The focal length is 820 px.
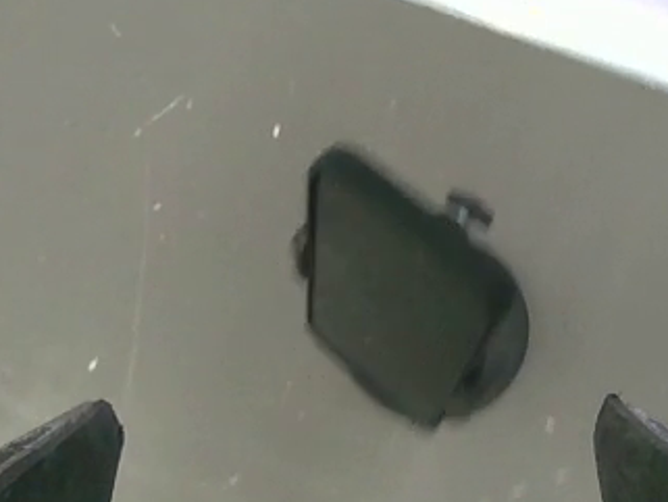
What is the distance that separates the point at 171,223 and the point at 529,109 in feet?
0.786

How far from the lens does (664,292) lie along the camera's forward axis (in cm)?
47.9

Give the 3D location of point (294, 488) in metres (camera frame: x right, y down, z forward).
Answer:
(-0.023, 0.139, 0.471)

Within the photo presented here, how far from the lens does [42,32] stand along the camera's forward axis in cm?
57.7

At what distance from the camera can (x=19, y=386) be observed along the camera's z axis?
507 mm

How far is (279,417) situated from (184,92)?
0.224 metres

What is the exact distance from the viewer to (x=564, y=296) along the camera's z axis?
48.5 cm

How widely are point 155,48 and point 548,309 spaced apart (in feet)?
1.023

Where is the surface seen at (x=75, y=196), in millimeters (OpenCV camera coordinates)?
(-166, -34, 539)

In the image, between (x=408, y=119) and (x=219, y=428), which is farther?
(x=408, y=119)

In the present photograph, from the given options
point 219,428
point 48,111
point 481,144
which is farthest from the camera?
point 48,111

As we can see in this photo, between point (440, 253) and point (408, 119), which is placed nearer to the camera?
point (440, 253)

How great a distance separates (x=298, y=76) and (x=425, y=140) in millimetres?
96

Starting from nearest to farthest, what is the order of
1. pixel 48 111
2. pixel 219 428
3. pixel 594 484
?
pixel 594 484 → pixel 219 428 → pixel 48 111

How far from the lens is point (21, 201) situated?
543 millimetres

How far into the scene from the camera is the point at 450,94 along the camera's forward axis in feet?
1.743

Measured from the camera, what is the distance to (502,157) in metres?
0.515

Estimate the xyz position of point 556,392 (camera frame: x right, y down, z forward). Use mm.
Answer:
(131, 83, 469)

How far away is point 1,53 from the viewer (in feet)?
1.891

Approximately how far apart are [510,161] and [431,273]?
0.918 feet

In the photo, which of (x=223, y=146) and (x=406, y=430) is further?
(x=223, y=146)

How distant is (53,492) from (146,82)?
0.470m

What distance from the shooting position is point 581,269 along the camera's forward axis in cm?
48.9
